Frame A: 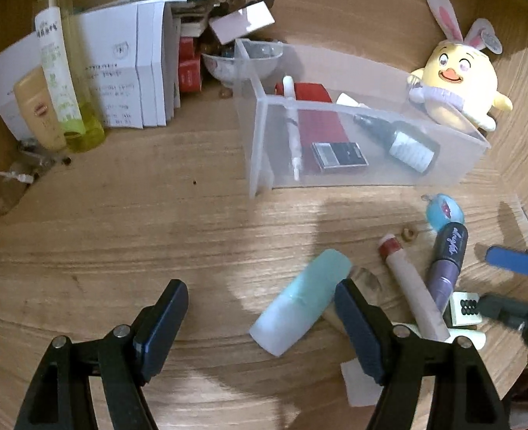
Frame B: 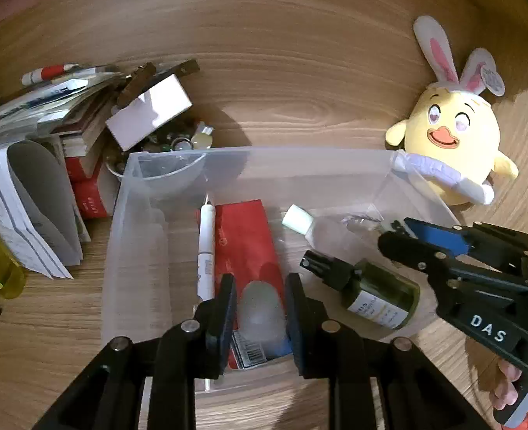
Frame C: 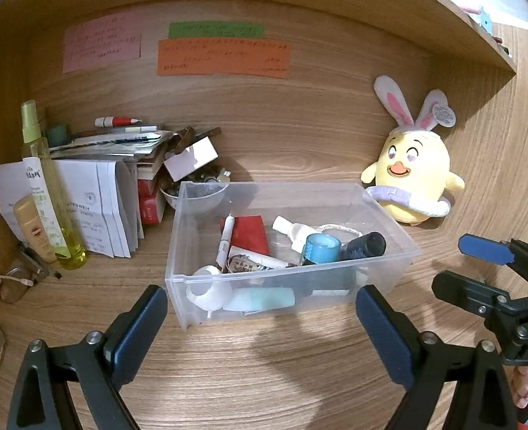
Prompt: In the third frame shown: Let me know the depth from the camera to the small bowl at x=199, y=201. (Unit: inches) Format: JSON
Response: {"value_in": 12.2}

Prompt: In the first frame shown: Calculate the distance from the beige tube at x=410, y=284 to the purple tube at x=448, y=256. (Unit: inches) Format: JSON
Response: {"value_in": 1.7}

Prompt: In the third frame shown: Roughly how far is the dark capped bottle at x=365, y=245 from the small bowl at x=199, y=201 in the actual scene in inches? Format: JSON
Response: {"value_in": 8.3}

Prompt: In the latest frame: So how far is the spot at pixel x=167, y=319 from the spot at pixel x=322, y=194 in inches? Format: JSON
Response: {"value_in": 10.3}

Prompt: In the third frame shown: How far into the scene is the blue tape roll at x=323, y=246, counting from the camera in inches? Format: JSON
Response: {"value_in": 9.4}

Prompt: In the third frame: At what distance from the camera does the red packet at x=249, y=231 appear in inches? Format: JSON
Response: {"value_in": 11.9}

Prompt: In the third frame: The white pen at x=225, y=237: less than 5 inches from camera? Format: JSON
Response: {"value": false}

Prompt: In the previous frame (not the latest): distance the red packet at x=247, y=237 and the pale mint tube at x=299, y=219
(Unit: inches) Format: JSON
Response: {"value_in": 2.2}

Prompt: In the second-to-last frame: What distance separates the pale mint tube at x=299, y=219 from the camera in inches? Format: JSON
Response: {"value_in": 8.3}

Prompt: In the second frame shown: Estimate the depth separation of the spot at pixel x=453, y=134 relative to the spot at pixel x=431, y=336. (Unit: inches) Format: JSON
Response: {"value_in": 2.4}

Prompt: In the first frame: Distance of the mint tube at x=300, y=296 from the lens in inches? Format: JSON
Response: {"value_in": 4.6}

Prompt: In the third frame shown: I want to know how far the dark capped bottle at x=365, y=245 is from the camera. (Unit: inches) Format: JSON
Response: {"value_in": 8.4}

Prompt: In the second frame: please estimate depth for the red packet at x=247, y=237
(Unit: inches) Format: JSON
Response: {"value_in": 7.1}

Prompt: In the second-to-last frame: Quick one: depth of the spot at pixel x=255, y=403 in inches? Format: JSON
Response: {"value_in": 4.8}

